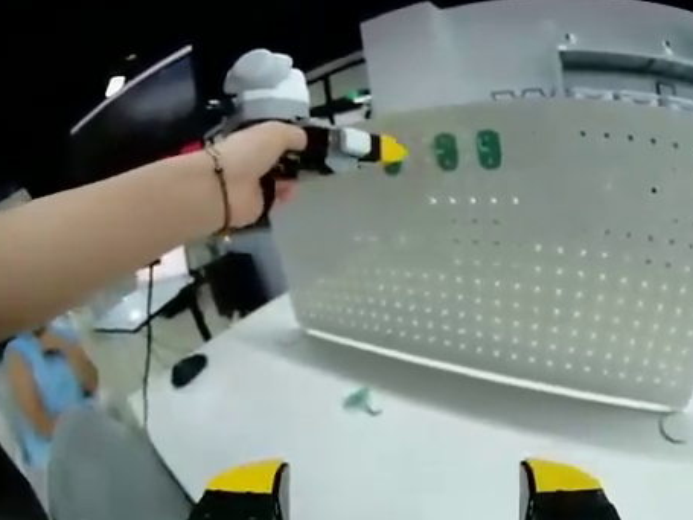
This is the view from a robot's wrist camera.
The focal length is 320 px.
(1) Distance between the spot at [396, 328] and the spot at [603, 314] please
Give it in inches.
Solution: 12.2
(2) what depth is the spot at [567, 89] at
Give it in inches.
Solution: 58.9
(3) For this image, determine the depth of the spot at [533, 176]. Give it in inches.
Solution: 11.6
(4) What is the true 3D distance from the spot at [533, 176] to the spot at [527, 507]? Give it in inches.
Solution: 12.6
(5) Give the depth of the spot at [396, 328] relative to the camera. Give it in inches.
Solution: 19.6
